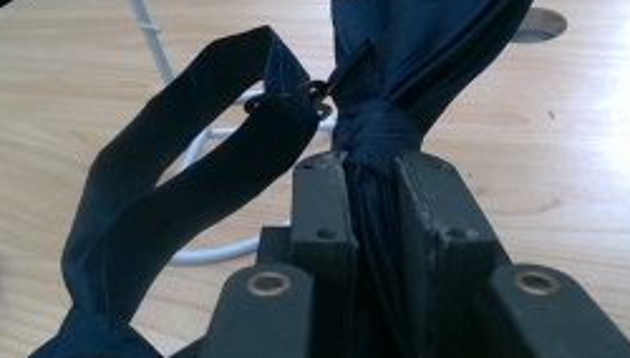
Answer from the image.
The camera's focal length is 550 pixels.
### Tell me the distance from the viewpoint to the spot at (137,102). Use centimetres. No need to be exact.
about 38 centimetres

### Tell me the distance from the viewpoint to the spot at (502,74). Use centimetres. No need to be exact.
about 32 centimetres

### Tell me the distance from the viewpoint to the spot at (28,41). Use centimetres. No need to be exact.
about 51 centimetres

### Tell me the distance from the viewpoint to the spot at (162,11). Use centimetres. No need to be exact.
about 50 centimetres

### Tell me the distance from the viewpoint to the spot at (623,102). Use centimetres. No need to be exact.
about 28 centimetres

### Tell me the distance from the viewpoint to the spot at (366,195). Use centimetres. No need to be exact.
about 9 centimetres

